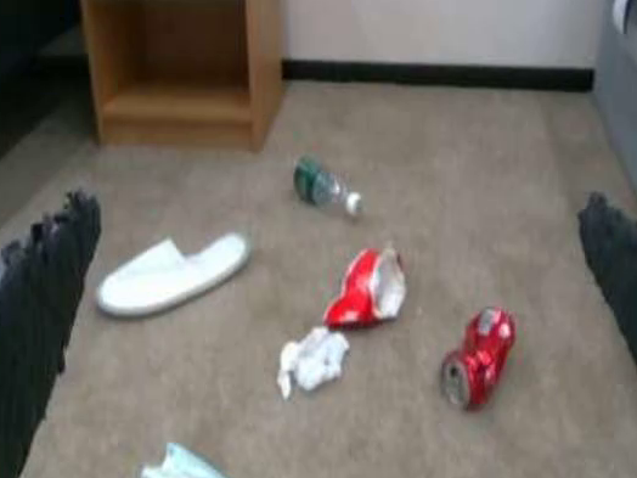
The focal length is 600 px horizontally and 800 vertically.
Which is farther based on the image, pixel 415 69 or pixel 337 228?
pixel 415 69

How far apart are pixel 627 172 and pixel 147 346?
98.4cm

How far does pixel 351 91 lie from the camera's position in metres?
1.57

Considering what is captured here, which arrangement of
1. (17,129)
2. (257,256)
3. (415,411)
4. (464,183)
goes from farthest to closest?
(17,129) → (464,183) → (257,256) → (415,411)

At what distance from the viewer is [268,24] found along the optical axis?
1376 mm

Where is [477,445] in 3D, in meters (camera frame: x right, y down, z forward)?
(0.194, 0.189, 0.732)

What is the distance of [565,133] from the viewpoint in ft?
4.48

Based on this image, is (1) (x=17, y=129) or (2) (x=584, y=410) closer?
(2) (x=584, y=410)

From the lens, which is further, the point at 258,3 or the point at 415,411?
the point at 258,3

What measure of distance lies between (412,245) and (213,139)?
52.6cm

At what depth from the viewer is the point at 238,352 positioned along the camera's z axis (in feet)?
2.79

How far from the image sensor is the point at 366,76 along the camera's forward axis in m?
1.60

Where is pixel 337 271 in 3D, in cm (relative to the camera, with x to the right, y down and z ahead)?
(3.1, 4.1, 99.0)

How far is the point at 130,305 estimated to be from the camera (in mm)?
897

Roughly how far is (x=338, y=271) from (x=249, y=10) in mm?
490

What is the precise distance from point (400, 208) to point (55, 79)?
3.699 feet

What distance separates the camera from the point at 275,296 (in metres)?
0.94

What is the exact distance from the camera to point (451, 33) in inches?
60.35

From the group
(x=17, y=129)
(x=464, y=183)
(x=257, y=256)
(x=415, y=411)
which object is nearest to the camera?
(x=415, y=411)

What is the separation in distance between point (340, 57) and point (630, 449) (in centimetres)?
108.1

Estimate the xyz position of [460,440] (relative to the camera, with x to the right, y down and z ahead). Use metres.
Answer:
(0.174, 0.187, 0.738)

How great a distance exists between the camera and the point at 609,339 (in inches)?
34.26

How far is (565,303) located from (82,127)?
1.14 metres
